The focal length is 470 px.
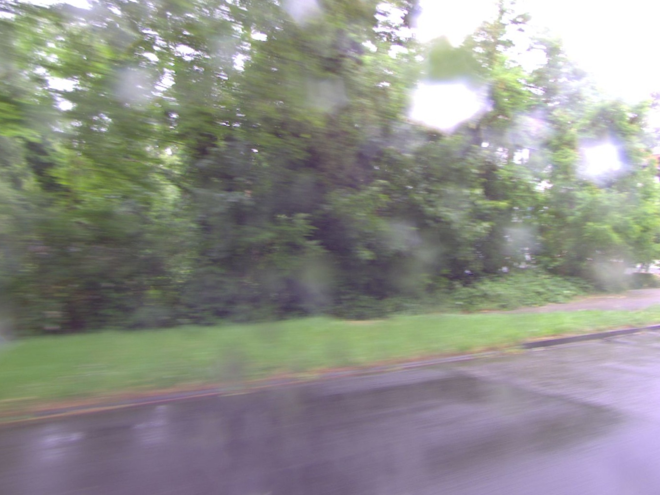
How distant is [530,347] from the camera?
8045 mm

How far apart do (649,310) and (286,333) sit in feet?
32.9

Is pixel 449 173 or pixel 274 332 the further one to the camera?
pixel 449 173

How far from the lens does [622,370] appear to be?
683 cm

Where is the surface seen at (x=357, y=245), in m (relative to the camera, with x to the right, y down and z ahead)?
(0.72, -0.04, 12.69)

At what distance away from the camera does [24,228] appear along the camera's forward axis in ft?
40.4

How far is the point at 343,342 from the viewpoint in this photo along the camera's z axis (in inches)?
267

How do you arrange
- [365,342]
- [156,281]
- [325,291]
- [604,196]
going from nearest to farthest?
[365,342] < [156,281] < [325,291] < [604,196]

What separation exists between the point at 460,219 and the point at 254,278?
7.12 m

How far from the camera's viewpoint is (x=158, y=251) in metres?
13.0

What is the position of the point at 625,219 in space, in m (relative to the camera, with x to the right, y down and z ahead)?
(11.29, -1.02, 18.72)

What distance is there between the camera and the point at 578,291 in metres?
18.6

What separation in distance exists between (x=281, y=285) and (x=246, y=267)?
2183 millimetres

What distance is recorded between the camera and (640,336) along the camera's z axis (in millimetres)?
10992

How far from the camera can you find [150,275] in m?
13.7

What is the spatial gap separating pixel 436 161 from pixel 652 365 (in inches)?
406

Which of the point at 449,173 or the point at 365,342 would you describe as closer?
the point at 365,342

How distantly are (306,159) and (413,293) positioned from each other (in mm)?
5761

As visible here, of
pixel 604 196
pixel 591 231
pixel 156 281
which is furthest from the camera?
pixel 604 196

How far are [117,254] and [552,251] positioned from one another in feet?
56.1

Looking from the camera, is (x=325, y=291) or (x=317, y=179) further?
(x=317, y=179)

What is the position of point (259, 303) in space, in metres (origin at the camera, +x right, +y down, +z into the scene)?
(-2.09, 1.58, 13.91)

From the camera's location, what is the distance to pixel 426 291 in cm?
1578
